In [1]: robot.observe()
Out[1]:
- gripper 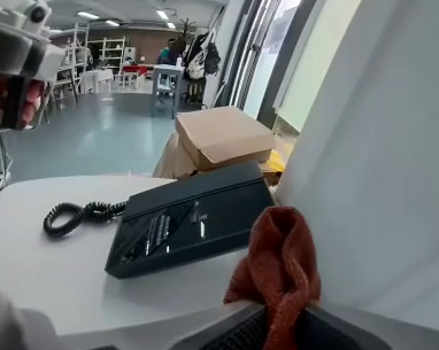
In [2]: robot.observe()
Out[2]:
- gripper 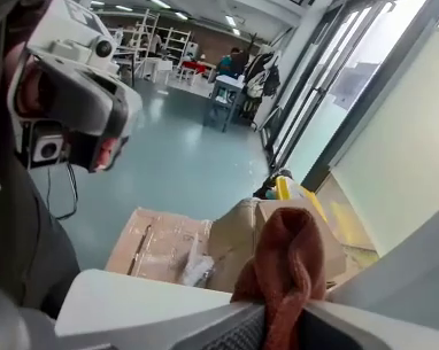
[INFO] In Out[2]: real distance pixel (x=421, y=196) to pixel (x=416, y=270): 494 millimeters.
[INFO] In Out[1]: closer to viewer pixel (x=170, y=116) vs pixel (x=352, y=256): Pixel (x=352, y=256).
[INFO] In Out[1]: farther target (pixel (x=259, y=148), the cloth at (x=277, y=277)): Pixel (x=259, y=148).
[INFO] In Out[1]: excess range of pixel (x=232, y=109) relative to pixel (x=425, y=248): 473 millimeters.
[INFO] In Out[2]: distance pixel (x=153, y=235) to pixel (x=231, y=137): 2316 millimeters.
